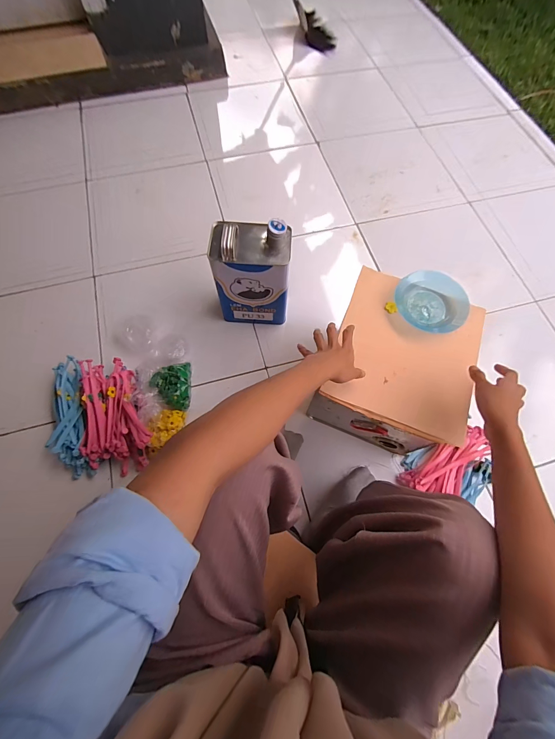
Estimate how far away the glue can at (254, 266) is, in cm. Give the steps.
Edges: (250, 222), (250, 323)
Physical size: about 23.8 cm
Size in the image = 323 - 222 = 101 px
Focal length: about 310 px
Depth = focal length * physical size / size in the image = 310 * 23.8 / 101 = 73.0 cm
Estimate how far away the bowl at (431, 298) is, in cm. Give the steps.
Edges: (394, 302), (469, 302)
Physical size: about 13.8 cm
Size in the image = 469 - 394 = 75 px
Depth = focal length * physical size / size in the image = 310 * 13.8 / 75 = 57.0 cm
